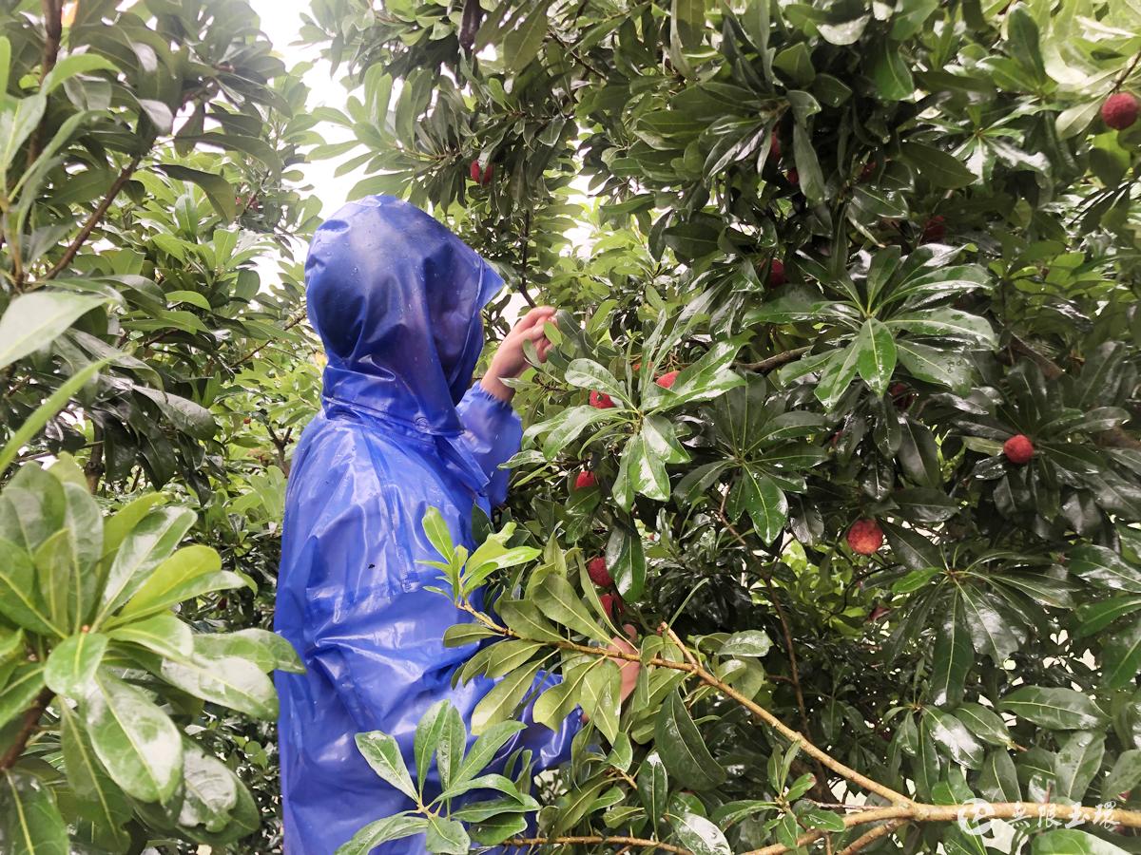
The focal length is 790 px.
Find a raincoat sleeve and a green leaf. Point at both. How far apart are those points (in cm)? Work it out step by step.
Raincoat sleeve: pixel (395, 622), depth ≈ 90.7 cm
Green leaf: pixel (91, 781), depth ≈ 53.2 cm
Gap across the image ≈ 12.3 cm
Depth gap = 90.7 - 53.2 = 37.5 cm
Total distance = √(gap across the image² + depth gap²) = √(12.3² + 37.5²) = 39.5 cm
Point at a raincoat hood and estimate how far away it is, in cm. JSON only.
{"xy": [398, 310], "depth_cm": 107.3}
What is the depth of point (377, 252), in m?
1.07
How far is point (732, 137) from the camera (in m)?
0.74
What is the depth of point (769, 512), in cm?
78.8
